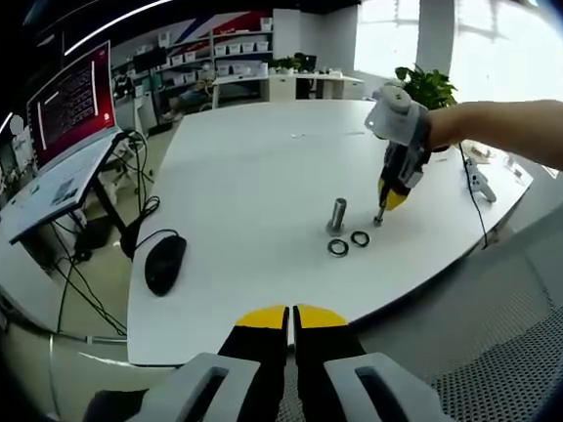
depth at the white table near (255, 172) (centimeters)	50.9
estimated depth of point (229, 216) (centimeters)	39.6
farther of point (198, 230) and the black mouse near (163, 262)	point (198, 230)
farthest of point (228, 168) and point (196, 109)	point (196, 109)
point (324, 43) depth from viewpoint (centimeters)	380.9
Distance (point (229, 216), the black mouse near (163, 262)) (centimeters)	15.8
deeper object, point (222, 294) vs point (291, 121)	point (291, 121)
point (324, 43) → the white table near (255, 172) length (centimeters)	536.4
